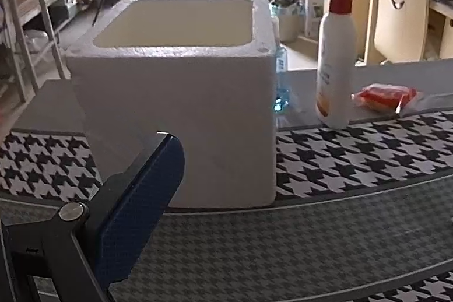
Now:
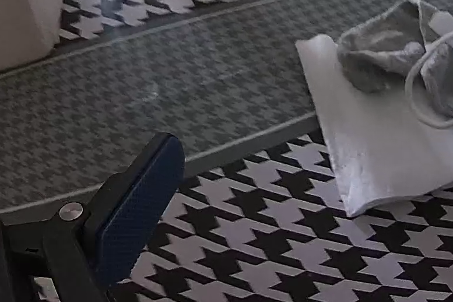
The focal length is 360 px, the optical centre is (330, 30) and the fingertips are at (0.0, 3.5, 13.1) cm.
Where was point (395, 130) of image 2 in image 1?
out of view
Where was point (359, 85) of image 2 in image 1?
out of view
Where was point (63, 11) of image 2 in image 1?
[277, 174]
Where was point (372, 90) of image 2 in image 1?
out of view
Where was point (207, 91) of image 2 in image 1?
[398, 241]
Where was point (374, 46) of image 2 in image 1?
out of view
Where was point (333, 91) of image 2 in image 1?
out of view
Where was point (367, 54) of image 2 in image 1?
out of view
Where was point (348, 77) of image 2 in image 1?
out of view
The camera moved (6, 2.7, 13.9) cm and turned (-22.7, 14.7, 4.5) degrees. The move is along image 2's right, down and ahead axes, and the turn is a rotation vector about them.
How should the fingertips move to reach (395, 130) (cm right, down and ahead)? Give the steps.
Same point in image 1: out of view, so can't triangulate
Depth ≈ 18.0 cm
Right of the camera ≈ 3.4 cm
Down from the camera ≈ 5.2 cm
From the fingertips = (right, down, depth) - fingertips = (3.4, 5.2, 18.0) - (0.0, 3.5, 13.1) = (3.4, 1.7, 4.9) cm
Would the fingertips close on that exact spot? no
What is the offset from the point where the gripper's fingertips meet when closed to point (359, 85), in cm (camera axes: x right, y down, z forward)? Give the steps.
Same point in image 1: out of view, so can't triangulate
Depth ≈ 19.8 cm
Right of the camera = (x - centre x) · depth / focal length = (359 - 330) · 19.8 / 360 = 1.6 cm
Down from the camera = (y - centre y) · depth / focal length = (85 - 30) · 19.8 / 360 = 3.0 cm
From the fingertips = (right, down, depth) - fingertips = (1.6, 3.0, 19.8) - (0.0, 3.5, 13.1) = (1.6, -0.5, 6.7) cm
Would the fingertips close on that exact spot? no
